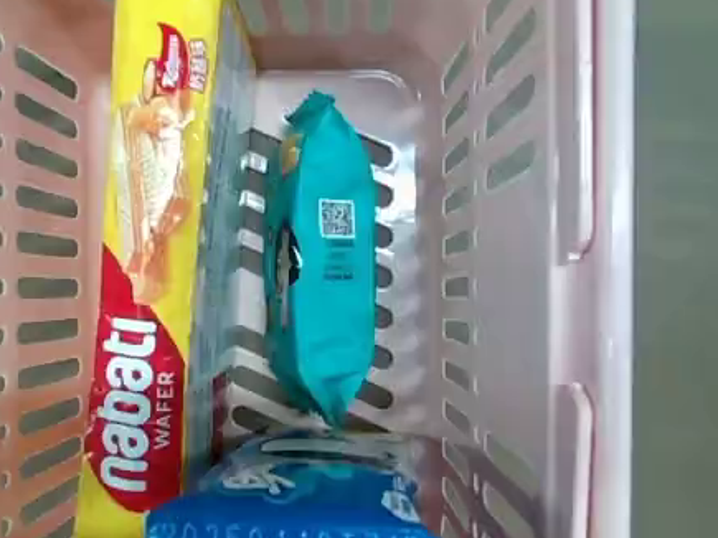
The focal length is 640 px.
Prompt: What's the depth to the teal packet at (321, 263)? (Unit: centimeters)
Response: That's 24.1 centimeters.

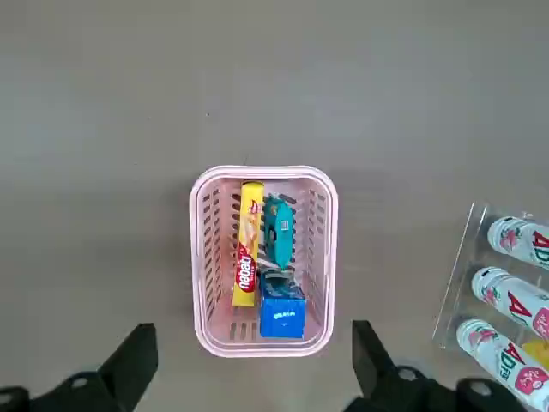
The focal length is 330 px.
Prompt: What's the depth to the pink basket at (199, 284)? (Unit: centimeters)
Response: That's 46.2 centimeters.

